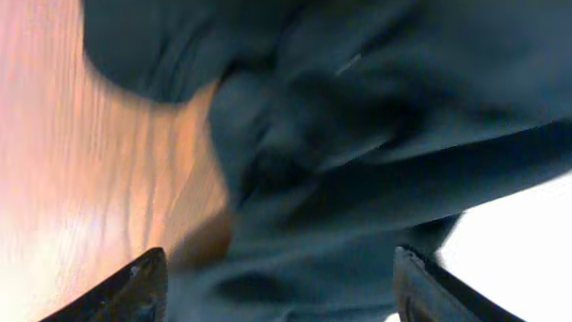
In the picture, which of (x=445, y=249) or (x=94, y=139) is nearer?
(x=445, y=249)

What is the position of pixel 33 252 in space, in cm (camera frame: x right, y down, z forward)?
(-29.9, 10.8, 37.7)

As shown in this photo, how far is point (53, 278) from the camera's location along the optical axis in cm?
38.2

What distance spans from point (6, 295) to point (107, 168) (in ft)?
1.038

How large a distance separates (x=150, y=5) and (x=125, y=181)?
0.152 m

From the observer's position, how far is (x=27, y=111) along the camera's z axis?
0.297 m

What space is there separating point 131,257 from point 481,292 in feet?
0.987

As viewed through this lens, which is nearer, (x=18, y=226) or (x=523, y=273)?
(x=523, y=273)

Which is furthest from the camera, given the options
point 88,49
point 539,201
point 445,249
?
point 88,49

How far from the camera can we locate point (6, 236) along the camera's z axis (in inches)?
15.14

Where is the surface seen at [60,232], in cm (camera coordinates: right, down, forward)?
(-24.4, 7.8, 34.6)

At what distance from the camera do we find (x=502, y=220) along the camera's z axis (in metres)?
0.198

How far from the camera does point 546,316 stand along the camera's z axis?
21.1 centimetres

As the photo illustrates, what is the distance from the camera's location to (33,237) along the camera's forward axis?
0.366 m

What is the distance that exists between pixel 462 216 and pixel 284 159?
0.390ft

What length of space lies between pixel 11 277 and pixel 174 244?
0.291 metres

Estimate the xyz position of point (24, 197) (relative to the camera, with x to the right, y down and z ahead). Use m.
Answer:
(-0.285, 0.040, 0.345)

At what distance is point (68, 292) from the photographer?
0.381m

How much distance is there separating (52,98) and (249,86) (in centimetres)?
19.2

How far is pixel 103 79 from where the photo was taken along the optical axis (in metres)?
0.256

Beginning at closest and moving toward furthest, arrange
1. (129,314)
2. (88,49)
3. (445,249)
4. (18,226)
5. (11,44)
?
(129,314) < (445,249) < (88,49) < (11,44) < (18,226)

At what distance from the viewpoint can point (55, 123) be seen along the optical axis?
0.953 feet

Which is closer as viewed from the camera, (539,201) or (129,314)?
(129,314)
